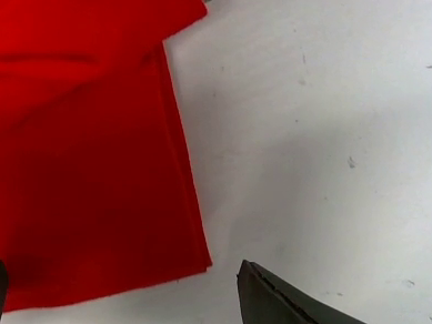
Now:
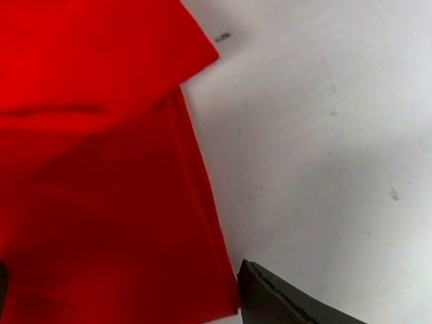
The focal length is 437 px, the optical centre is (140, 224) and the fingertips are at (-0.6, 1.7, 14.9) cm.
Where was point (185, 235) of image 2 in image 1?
[160, 193]
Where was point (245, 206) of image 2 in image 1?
[218, 168]
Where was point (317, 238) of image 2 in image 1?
[280, 201]
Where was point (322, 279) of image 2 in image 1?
[283, 241]
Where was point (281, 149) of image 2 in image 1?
[253, 114]
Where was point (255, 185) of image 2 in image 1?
[227, 148]
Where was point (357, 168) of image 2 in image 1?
[320, 135]
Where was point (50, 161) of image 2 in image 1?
[30, 113]
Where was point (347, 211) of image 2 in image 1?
[308, 177]
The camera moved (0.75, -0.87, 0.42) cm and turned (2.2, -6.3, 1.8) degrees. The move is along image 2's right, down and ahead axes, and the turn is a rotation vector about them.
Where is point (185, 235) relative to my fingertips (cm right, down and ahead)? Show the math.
In image 1: (160, 193)
Lens distortion: small
Without the rotation = (160, 193) rotated by (-2.2, 6.3, -1.8) degrees = (208, 208)
Parallax in y = 208 - 235 = -27 px
Pixels from centre = 208 - 224 = -16 px
Depth = (focal length * move down - pixels from centre * move ahead) / parallax = (437 * (-0.87) - (-16) * 0.42) / (-27) = (-380.19 - (-6.72)) / (-27) = -373.47 / (-27) = 13.8 cm
Right of the camera = (x - centre x) * depth / focal length = (185 - 140) * 13.8 / 437 = 1.4 cm
Down from the camera = (y - centre y) * depth / focal length = (235 - 224) * 13.8 / 437 = 0.3 cm
From the fingertips = (right, down, depth) - fingertips = (1.4, 0.3, 13.8) - (-0.6, 1.7, 14.9) = (2.0, -1.4, -1.1) cm
Between the fingers? maybe
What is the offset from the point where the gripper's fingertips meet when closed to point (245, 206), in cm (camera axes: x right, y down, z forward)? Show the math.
In image 1: (218, 168)
Lens distortion: small
Without the rotation = (218, 168) rotated by (-2.2, 6.3, -1.8) degrees = (267, 181)
Parallax in y = 181 - 206 = -25 px
Pixels from centre = 181 - 224 = -43 px
Depth = (focal length * move down - pixels from centre * move ahead) / parallax = (437 * (-0.87) - (-43) * 0.42) / (-25) = (-380.19 - (-18.06)) / (-25) = -362.13 / (-25) = 14.5 cm
Right of the camera = (x - centre x) * depth / focal length = (245 - 140) * 14.5 / 437 = 3.5 cm
Down from the camera = (y - centre y) * depth / focal length = (206 - 224) * 14.5 / 437 = -0.6 cm
From the fingertips = (right, down, depth) - fingertips = (3.5, -0.6, 14.5) - (-0.6, 1.7, 14.9) = (4.1, -2.3, -0.4) cm
Between the fingers? maybe
